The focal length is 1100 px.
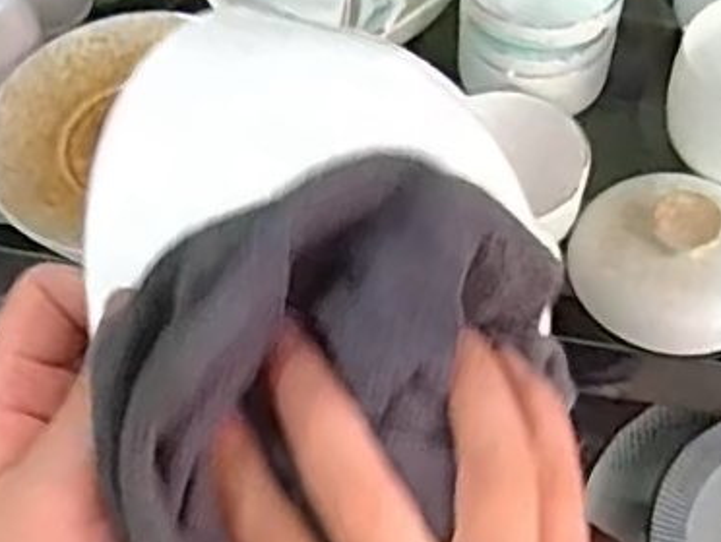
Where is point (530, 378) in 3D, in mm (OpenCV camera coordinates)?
(42, 27, 273)

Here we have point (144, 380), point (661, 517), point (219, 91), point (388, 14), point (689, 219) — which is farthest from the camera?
point (661, 517)

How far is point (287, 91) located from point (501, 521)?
0.15 m

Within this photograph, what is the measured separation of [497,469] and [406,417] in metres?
0.03

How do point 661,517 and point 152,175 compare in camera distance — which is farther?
point 661,517

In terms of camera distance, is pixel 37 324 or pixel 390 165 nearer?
pixel 390 165

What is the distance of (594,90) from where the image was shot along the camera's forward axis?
0.54m

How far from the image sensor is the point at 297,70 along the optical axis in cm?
33.9

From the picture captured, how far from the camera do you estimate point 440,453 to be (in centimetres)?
25.7

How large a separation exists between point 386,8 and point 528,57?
7.6 centimetres

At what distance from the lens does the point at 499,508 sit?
0.851 ft

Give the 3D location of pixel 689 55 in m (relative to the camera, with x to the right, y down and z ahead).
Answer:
(0.148, -0.097, 0.501)

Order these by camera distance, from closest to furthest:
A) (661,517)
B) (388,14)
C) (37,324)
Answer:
1. (37,324)
2. (388,14)
3. (661,517)

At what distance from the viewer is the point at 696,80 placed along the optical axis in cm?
50.0

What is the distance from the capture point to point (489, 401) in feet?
0.86

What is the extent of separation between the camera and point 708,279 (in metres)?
0.47

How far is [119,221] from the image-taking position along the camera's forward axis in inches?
11.49

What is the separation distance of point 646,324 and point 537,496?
23.4 centimetres

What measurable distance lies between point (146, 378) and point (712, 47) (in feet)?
1.14

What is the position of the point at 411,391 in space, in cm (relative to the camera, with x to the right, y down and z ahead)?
(1.2, 2.8, 25.5)

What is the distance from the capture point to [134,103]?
0.988 feet

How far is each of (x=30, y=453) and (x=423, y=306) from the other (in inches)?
3.92

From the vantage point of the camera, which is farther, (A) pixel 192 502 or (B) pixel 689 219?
(B) pixel 689 219
